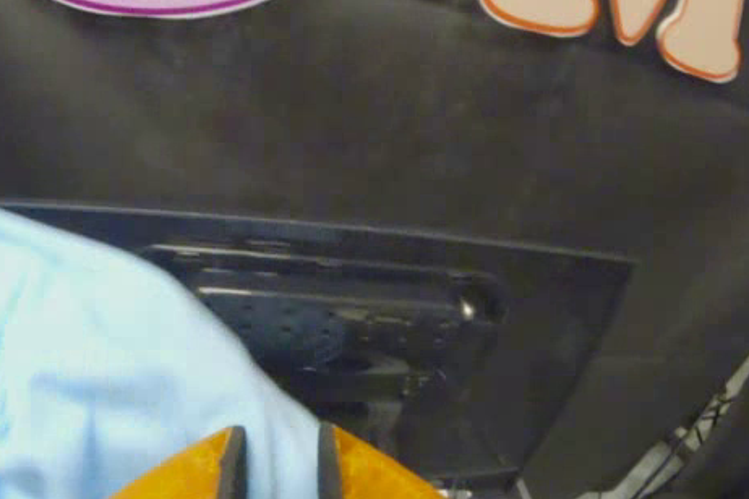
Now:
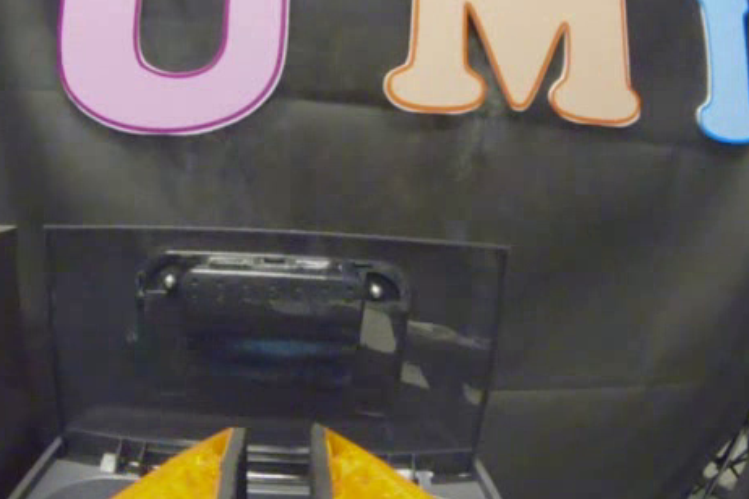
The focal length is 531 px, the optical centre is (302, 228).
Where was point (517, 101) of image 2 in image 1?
[627, 32]
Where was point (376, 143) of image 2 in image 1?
[445, 56]
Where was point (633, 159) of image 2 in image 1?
[714, 120]
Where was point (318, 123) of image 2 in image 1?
[370, 20]
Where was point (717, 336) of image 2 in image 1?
[734, 311]
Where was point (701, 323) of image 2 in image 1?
[725, 298]
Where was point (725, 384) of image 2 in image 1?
[725, 356]
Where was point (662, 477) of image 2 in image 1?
[643, 435]
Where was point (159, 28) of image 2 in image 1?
out of view
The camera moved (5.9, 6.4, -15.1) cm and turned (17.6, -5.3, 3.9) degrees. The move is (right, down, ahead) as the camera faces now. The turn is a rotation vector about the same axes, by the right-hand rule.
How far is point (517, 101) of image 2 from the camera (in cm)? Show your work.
Same point in image 1: (627, 32)
Lens distortion: too large to triangulate
Estimated depth ≈ 51.5 cm
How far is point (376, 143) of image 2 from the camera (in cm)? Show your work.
Same point in image 1: (445, 56)
Lens distortion: too large to triangulate
Estimated depth ≈ 53.5 cm
